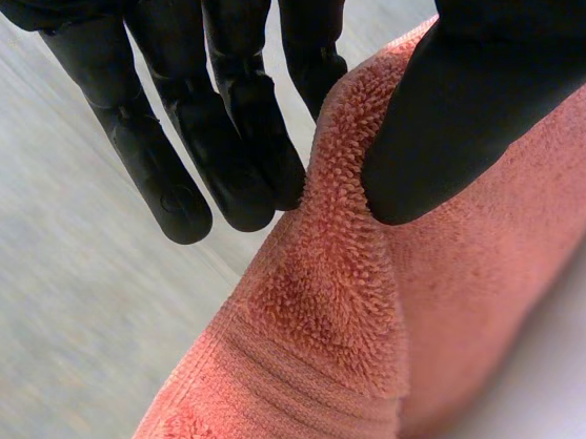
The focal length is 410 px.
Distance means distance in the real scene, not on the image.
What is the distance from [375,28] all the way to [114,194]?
27.23 inches

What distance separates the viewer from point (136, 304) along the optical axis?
65.1 centimetres

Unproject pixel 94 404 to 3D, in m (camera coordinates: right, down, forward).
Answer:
(-0.297, 0.278, 0.604)

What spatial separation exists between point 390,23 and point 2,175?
33.85 inches

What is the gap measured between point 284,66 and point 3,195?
0.539 meters

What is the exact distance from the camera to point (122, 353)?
631mm

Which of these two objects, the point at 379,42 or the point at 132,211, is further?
the point at 379,42

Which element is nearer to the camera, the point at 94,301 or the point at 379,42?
the point at 94,301

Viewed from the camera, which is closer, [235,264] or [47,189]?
[47,189]

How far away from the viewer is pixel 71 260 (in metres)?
0.619

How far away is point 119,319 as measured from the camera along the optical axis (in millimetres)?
637

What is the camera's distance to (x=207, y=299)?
0.704m

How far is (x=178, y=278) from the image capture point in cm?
68.7

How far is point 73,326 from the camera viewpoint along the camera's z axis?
0.607 metres

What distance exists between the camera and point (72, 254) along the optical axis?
2.036ft

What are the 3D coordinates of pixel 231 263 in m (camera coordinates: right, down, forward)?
(-0.108, 0.078, 0.732)

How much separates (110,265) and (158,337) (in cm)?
13.8

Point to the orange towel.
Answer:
(336,327)
